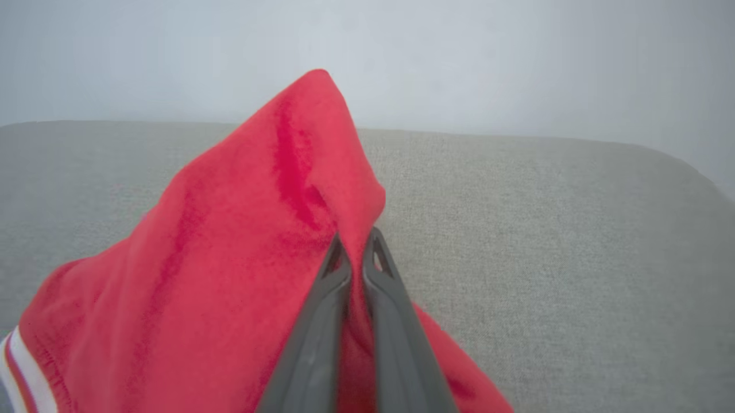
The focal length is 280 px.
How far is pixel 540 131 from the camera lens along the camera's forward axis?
1.524 feet

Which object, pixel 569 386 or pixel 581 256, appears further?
pixel 581 256

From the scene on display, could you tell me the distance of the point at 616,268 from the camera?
19.8 cm

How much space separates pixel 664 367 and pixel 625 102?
43.9cm

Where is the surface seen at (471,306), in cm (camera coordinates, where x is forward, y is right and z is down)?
(18.2, 6.7, 5.0)

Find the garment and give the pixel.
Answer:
(241, 264)

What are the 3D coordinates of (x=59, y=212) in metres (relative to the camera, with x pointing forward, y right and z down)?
(0.266, -0.309, -0.016)

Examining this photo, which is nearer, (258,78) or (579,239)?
(579,239)

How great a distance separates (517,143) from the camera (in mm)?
323

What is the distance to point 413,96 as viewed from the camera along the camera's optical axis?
45.1 centimetres

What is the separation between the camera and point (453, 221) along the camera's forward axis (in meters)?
0.232

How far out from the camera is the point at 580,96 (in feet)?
1.374

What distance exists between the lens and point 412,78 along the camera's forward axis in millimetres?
433

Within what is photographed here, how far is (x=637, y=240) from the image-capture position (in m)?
0.215

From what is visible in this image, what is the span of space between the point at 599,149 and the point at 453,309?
28.9 cm

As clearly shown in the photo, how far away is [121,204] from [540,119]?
574mm

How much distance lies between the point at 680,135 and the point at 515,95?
11.44 inches

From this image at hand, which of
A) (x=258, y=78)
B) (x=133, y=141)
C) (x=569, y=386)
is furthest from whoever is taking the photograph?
(x=258, y=78)
